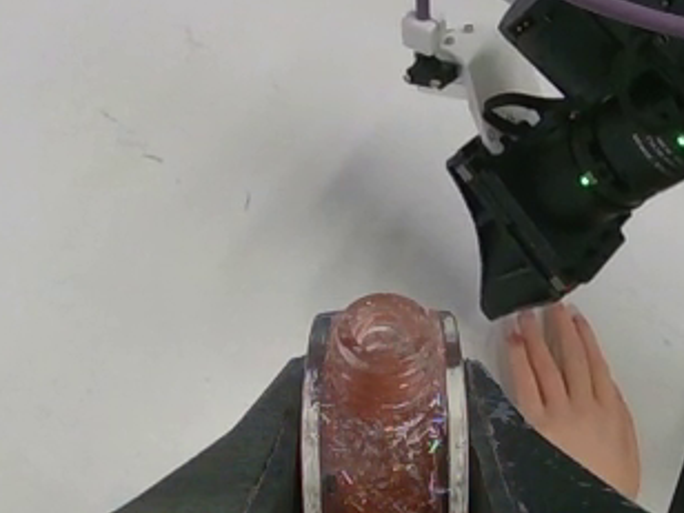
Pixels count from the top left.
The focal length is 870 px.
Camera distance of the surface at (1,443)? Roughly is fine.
49 cm.
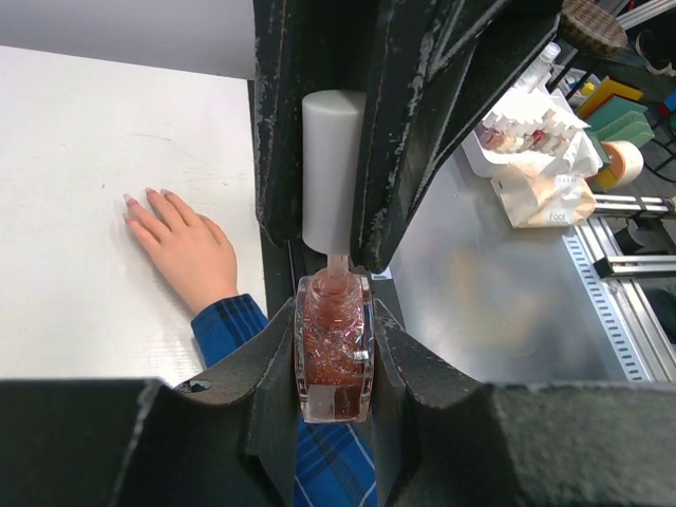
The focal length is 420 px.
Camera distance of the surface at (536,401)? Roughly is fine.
3 cm.
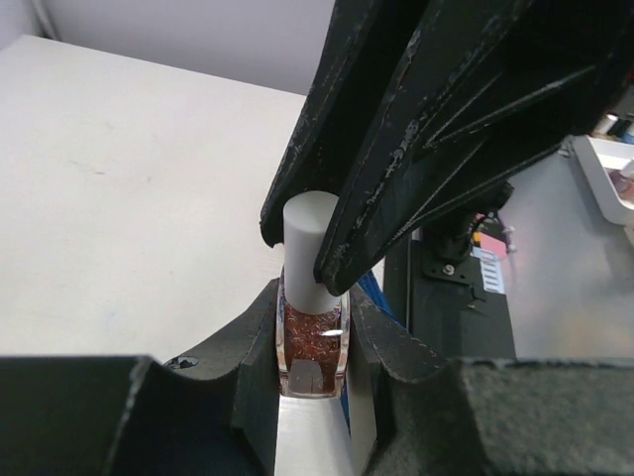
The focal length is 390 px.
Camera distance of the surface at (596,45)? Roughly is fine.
9 cm.
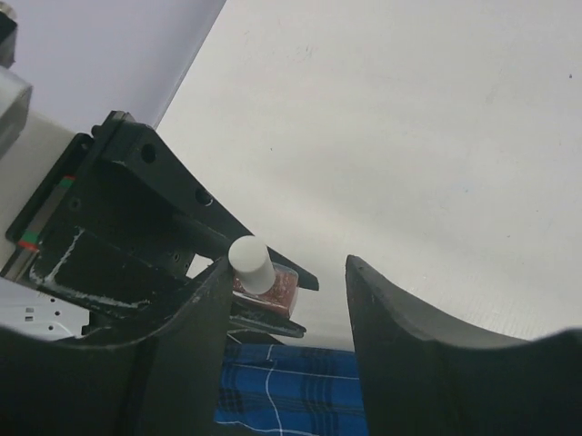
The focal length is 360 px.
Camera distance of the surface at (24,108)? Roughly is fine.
10 cm.
